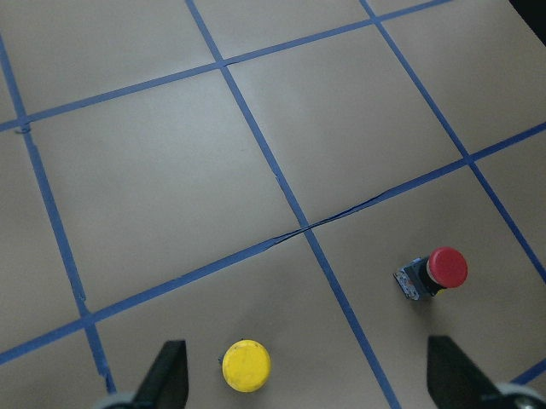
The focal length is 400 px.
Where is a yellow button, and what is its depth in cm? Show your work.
Location: (247, 361)
Edges: (222, 366), (270, 366)
Apparent size = 270 - 222 = 48 px
Real size: about 3.8 cm
Depth = focal length * real size / apparent size = 400 * 3.8 / 48 = 31.7 cm
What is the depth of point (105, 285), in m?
0.39
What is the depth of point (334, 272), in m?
0.42
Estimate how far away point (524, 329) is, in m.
0.43
